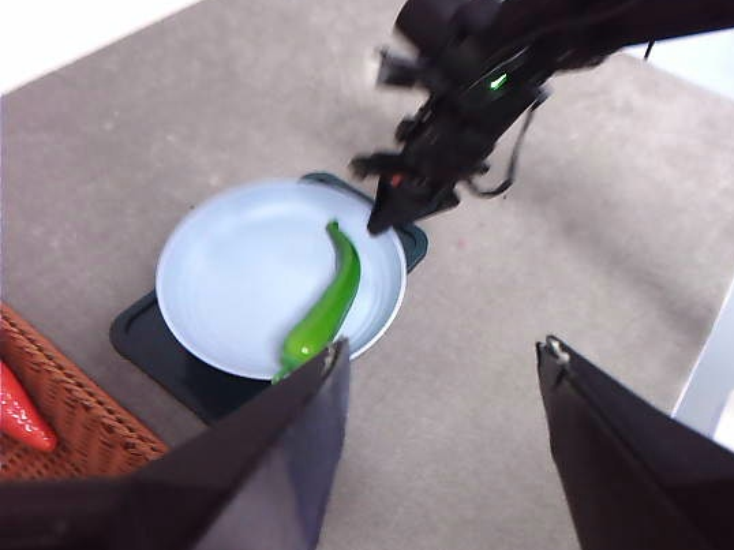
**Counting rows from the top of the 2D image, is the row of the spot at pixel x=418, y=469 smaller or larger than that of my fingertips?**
The row number is larger for the spot at pixel x=418, y=469.

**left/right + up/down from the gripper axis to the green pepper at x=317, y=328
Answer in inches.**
To center the green pepper at x=317, y=328 on the tool axis, the gripper moves 4.3 inches to the left and 7.4 inches down.

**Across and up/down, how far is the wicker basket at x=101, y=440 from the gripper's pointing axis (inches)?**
Aligning the claw with the wicker basket at x=101, y=440 in the gripper's own frame takes 9.4 inches to the left and 8.4 inches down.

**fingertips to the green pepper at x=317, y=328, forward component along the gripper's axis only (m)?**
Close to 0.348 metres.

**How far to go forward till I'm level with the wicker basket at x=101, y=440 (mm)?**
240 millimetres or so.

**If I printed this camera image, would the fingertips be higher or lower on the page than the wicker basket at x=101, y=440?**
The fingertips are higher in the camera image.

